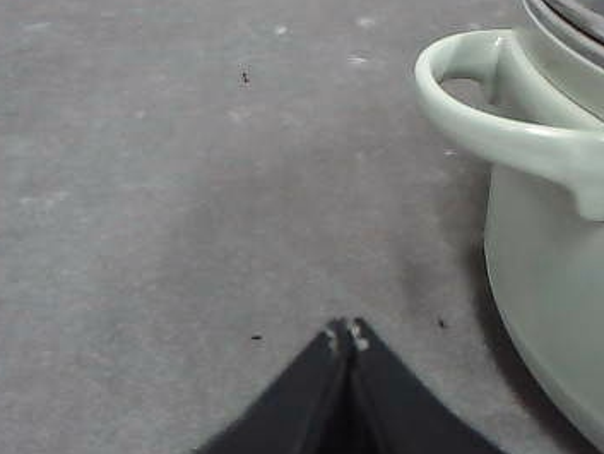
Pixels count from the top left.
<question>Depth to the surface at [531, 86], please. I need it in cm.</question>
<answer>Depth: 21.4 centimetres.</answer>
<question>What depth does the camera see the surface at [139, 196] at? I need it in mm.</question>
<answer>The depth is 397 millimetres.</answer>
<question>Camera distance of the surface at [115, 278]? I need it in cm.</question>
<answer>Roughly 34.5 centimetres from the viewpoint.</answer>
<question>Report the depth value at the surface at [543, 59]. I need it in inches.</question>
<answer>The depth is 8.4 inches.</answer>
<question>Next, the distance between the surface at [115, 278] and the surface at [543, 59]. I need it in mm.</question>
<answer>Around 210 millimetres, point to point.</answer>
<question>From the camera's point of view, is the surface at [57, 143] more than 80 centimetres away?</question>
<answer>No</answer>
